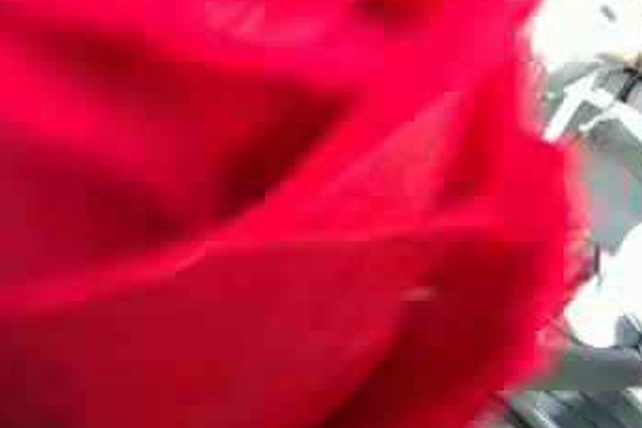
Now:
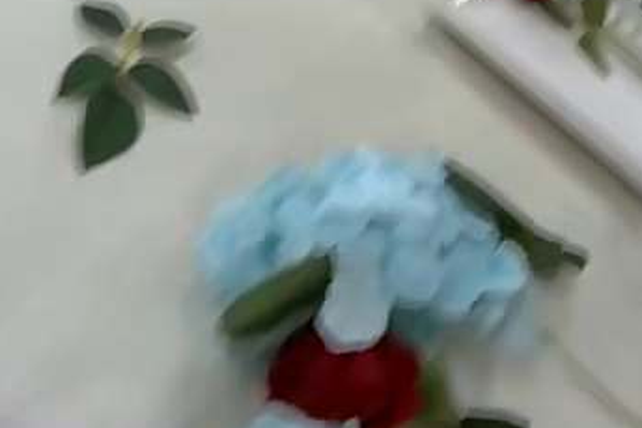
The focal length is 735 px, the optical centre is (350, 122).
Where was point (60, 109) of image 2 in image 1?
out of view
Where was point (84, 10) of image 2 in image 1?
out of view
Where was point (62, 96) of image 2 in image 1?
out of view
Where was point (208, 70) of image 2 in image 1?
out of view
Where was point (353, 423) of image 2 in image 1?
out of view
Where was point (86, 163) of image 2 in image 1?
out of view
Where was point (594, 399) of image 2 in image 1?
out of view
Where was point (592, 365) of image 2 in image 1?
out of view
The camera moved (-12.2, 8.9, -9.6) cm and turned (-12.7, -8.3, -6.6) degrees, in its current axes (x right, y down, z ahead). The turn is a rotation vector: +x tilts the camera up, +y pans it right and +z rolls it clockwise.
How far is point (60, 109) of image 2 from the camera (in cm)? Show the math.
Same point in image 1: out of view, so can't triangulate
Estimated depth ~ 49.2 cm
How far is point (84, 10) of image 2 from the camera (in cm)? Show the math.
Same point in image 1: out of view, so can't triangulate
Estimated depth ~ 55.6 cm
